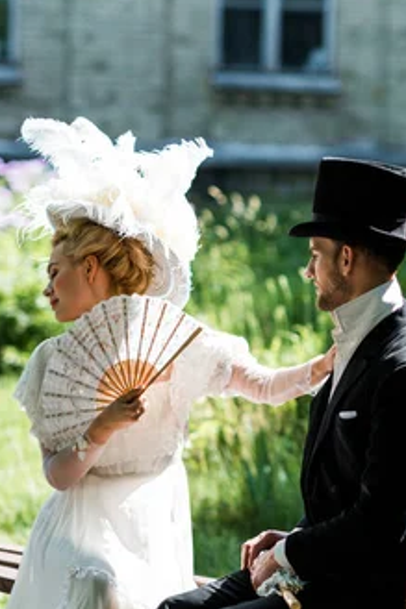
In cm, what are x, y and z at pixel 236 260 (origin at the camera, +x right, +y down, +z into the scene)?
(25, -33, 1338)

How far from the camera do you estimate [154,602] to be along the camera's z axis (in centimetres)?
461

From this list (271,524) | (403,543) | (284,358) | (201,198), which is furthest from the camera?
(201,198)

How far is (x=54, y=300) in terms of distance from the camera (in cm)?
477

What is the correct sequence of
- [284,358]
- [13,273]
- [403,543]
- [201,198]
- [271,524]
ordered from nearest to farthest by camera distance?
[403,543]
[271,524]
[284,358]
[13,273]
[201,198]

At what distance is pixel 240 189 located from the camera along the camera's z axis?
61.8 feet

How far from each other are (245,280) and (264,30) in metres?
7.73

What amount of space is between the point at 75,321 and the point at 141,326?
0.76 feet

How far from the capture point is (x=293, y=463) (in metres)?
8.25

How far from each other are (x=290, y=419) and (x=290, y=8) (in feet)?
37.5

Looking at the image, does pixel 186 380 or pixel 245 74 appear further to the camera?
pixel 245 74

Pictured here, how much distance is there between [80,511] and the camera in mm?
4690

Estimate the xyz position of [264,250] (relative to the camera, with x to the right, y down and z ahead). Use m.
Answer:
(0.47, -0.41, 13.88)

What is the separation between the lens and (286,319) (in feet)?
34.9

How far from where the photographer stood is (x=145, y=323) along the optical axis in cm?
461

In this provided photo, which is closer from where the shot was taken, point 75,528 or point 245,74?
point 75,528

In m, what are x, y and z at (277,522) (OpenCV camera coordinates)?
(0.32, 0.94, 7.75)

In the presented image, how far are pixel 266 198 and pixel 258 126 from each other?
115cm

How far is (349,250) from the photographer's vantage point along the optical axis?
437 centimetres

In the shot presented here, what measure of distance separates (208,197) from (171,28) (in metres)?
1.91

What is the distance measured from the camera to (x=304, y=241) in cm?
1472

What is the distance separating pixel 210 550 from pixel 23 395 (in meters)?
2.89

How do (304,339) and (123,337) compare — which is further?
(304,339)
